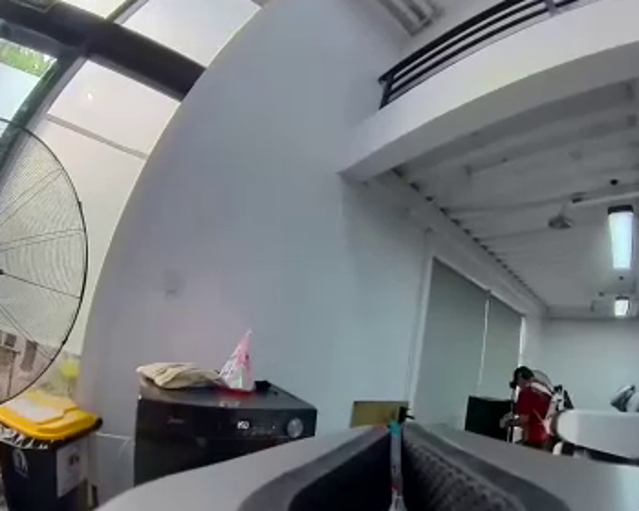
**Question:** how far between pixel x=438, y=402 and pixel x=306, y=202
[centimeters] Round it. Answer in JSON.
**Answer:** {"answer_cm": 257}

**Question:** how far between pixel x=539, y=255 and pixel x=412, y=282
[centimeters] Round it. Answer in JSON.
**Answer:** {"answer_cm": 196}

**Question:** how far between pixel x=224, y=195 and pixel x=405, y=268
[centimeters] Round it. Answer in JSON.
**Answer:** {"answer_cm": 165}

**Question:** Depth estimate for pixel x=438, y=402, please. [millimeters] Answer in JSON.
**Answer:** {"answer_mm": 2656}

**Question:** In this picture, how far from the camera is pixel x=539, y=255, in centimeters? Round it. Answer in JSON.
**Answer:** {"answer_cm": 285}

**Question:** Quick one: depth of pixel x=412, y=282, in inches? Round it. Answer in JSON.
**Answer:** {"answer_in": 100}

